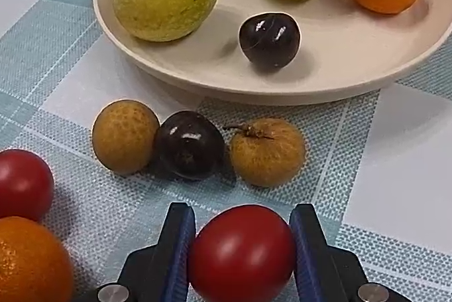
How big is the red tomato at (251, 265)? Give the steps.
Real size ≈ 2.7 cm
Edges: (204, 225), (280, 291)
Apparent size = √((280 − 204)² + (291 − 225)²) = 101 px
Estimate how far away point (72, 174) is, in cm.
16.2
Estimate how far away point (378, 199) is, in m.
0.15
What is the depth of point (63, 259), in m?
0.12
